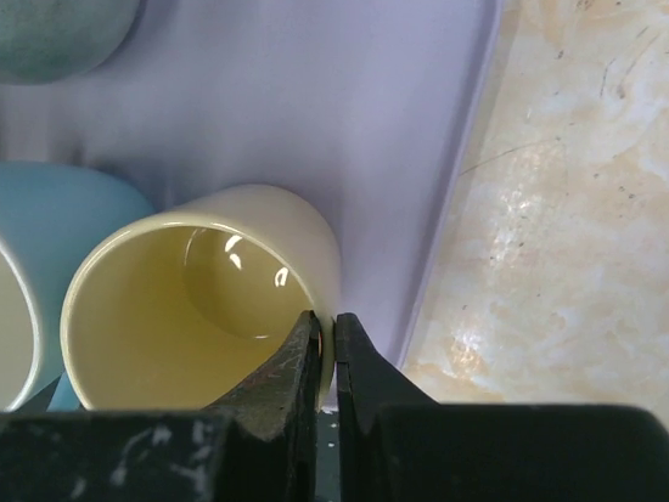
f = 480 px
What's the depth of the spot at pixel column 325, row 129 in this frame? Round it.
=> The camera sees the spot at pixel column 325, row 129 at a depth of 21 cm.
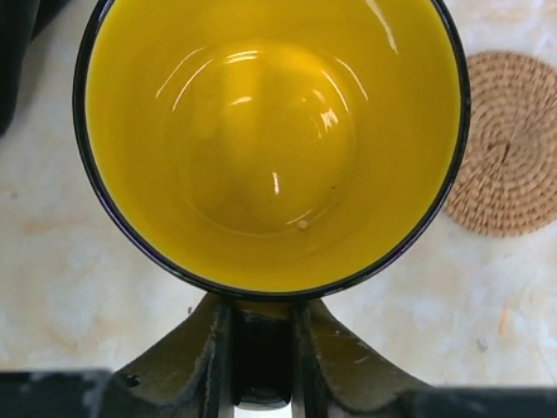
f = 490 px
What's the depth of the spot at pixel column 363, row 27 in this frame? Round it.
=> The camera sees the spot at pixel column 363, row 27 at a depth of 13 cm.
